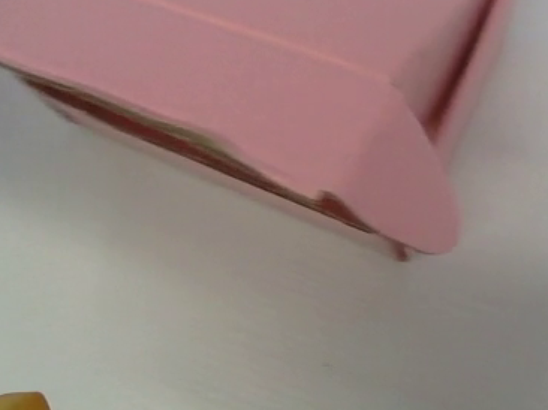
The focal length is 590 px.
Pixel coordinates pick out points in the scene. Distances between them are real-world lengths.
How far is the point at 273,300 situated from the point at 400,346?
0.047 m

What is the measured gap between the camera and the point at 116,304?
0.221 m

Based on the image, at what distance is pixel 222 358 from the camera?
0.203 meters

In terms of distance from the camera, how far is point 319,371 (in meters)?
0.193

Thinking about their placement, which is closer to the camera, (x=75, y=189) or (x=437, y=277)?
(x=437, y=277)

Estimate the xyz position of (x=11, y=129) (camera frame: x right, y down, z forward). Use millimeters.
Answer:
(-113, -33, 265)

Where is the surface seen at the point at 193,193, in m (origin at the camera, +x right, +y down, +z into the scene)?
(-0.030, -0.004, 0.230)

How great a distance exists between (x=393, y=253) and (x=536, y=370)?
0.193 ft

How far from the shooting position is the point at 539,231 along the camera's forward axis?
7.48 inches

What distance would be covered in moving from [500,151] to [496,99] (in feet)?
0.072

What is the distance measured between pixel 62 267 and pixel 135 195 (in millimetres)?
38

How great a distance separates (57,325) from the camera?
0.734 feet

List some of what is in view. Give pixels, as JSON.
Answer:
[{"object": "paper box", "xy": [228, 35]}]

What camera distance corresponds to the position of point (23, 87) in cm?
27.3

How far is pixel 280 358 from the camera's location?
198mm

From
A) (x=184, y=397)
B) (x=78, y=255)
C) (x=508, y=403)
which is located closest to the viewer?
(x=508, y=403)

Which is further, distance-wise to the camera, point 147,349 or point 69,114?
point 69,114

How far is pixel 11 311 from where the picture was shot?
23.0 centimetres
